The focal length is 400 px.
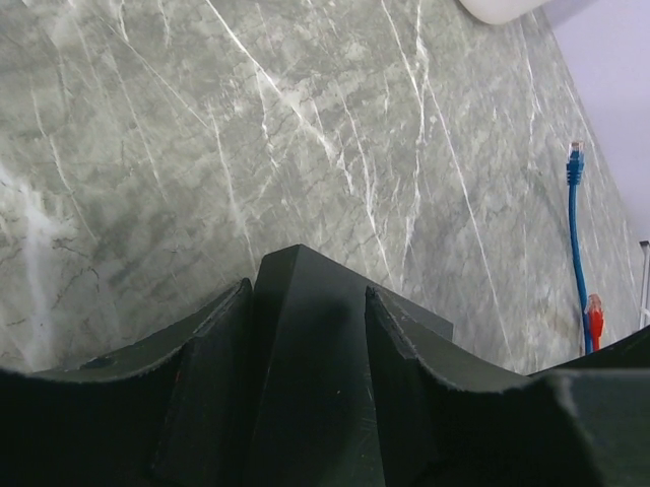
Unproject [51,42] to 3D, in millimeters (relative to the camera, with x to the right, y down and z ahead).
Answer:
(-88, -66, 127)

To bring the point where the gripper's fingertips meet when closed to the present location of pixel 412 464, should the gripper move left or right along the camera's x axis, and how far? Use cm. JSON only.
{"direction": "right", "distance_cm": 2.2}

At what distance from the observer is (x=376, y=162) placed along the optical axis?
0.223 meters

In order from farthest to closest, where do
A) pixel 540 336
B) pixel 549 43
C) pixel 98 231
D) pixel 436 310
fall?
pixel 549 43 > pixel 540 336 > pixel 436 310 > pixel 98 231

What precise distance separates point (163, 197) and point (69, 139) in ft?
0.108

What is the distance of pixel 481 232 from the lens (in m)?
0.286

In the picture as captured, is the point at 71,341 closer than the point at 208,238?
Yes

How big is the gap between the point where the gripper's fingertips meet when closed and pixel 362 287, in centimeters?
2.3

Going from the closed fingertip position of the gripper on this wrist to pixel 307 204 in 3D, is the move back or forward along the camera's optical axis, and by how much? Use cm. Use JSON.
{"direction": "forward", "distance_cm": 3.5}

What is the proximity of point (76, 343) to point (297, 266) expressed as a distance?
0.071 m

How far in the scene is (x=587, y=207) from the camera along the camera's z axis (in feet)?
1.535

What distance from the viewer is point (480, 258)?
277 millimetres

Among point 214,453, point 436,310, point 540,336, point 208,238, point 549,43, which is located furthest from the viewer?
point 549,43

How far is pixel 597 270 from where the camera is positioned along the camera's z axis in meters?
0.446

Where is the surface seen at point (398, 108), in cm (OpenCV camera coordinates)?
(4.7, -8.7, 24.9)

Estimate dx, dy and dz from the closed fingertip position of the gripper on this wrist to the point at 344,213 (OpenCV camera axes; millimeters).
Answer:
(16, -34, 49)

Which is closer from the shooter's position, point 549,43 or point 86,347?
point 86,347

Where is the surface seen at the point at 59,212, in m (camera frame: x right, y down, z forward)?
(-0.080, -0.010, 0.119)

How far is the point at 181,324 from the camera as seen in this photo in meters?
0.101

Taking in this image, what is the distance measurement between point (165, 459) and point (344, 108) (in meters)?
0.188

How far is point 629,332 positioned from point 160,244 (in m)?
0.554

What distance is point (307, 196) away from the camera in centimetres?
18.5

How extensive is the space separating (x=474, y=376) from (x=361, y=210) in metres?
0.145

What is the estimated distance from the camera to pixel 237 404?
126 millimetres

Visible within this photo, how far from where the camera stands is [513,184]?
13.40 inches

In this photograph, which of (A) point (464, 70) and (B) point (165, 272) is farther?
(A) point (464, 70)

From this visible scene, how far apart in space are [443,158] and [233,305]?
20.2cm
